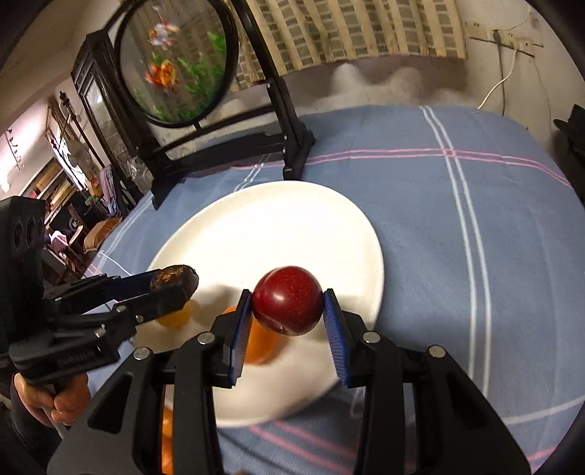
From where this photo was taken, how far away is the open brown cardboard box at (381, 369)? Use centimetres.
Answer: Not visible.
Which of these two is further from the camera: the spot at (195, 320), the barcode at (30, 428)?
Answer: No barcode visible.
